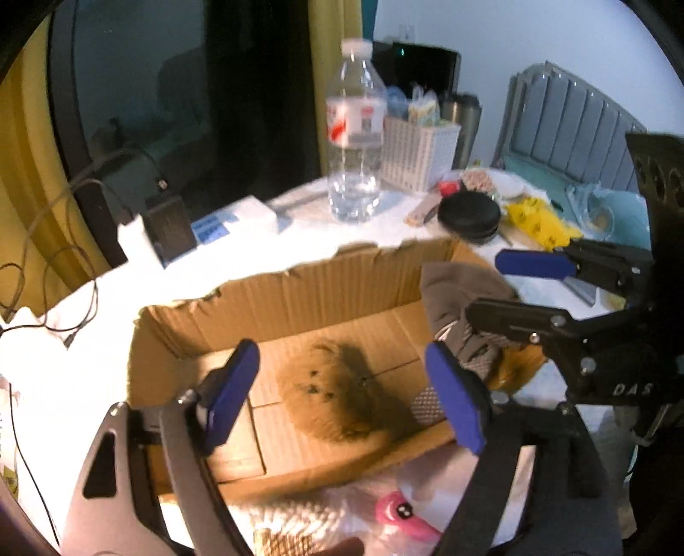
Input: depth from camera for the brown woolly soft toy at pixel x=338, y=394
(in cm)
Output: 15.0 cm from the camera.
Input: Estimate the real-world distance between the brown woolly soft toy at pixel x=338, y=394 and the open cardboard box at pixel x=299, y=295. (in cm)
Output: roughly 7.6 cm
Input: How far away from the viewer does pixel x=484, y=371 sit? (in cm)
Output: It's about 16.2 cm away.
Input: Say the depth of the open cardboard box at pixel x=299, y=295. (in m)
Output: 0.191 m, roughly.
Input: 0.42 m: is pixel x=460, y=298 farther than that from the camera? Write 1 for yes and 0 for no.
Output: 0
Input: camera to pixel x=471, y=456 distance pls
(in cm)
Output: 14.2 cm or so.
